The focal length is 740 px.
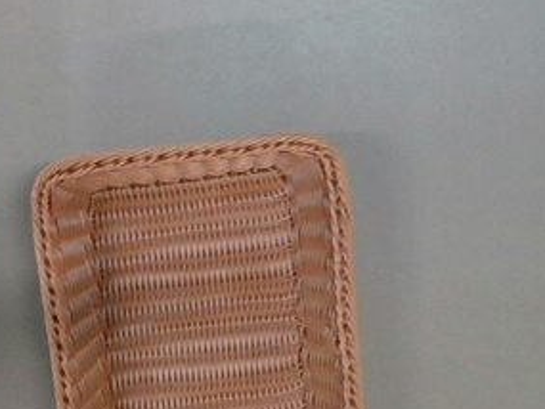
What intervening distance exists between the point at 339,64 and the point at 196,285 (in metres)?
0.221

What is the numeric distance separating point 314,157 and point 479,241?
0.180m

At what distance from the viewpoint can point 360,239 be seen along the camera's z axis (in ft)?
2.109

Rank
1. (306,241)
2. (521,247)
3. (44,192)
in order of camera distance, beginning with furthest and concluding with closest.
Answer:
1. (521,247)
2. (306,241)
3. (44,192)

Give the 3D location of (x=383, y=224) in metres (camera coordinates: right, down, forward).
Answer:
(0.092, 0.017, 0.643)

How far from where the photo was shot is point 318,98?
0.620 metres

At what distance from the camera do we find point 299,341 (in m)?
0.647

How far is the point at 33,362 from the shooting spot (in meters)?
0.632

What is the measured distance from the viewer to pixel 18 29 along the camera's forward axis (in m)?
0.584

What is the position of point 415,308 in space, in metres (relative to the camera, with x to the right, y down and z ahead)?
(0.122, 0.089, 0.658)

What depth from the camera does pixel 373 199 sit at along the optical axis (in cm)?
63.9

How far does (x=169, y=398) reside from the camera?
645mm

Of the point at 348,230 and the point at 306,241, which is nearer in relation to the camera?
the point at 348,230

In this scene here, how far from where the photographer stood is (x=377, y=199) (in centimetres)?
63.9

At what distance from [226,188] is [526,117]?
25.8 cm

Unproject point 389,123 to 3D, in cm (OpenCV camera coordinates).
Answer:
(9.6, -6.8, 62.9)

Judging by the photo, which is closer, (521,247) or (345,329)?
(345,329)

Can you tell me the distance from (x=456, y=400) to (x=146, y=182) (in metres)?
0.333

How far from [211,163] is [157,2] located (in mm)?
140

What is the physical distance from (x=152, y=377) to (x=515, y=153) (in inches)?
14.29

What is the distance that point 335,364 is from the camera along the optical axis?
0.609 m

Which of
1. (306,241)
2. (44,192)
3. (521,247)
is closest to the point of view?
(44,192)

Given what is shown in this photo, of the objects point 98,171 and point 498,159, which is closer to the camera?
point 98,171
